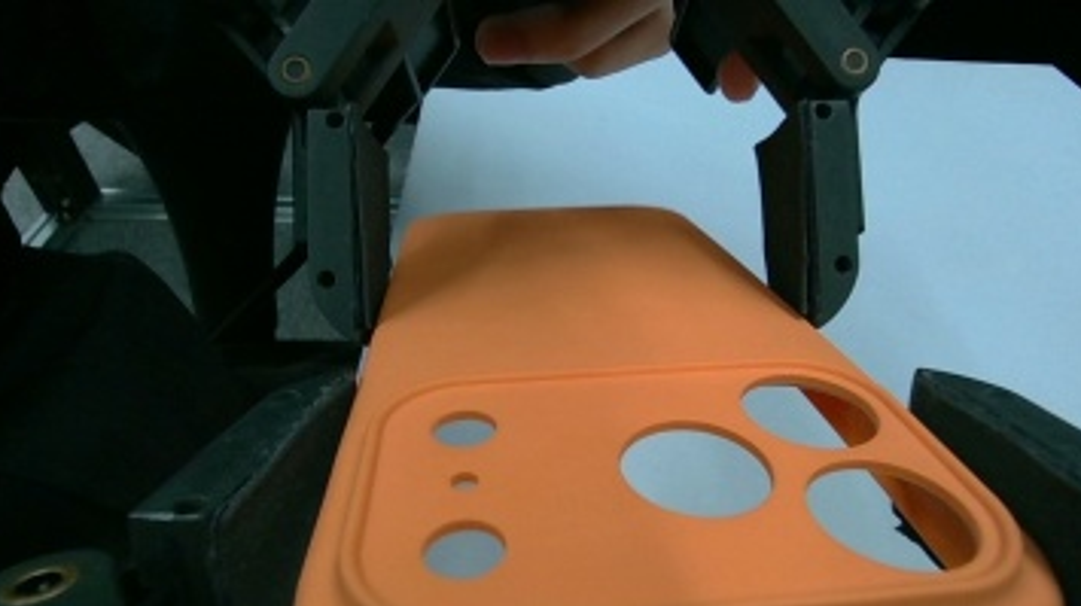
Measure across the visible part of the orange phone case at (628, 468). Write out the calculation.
Actual size ≈ 6.8 cm
Edge pixels: (336, 468), (963, 468)
Apparent size = 963 - 336 = 627 px
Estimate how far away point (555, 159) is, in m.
0.39
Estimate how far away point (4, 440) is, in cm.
23.3
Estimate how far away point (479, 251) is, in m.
0.14
